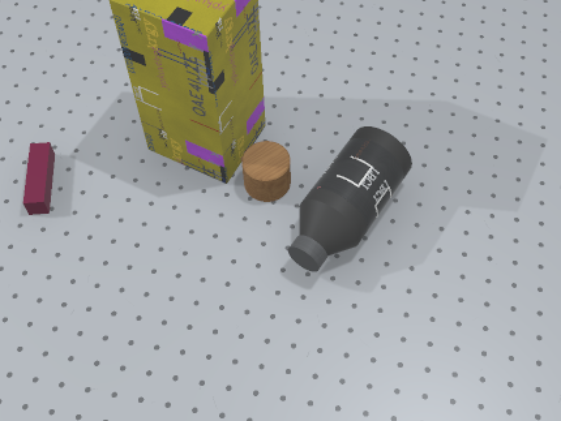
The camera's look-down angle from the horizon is 59°.
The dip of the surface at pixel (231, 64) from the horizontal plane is 90°.
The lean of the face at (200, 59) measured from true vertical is 0°.
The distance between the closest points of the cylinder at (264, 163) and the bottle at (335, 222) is 27 millimetres.
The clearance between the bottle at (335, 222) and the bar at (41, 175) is 218 millimetres.
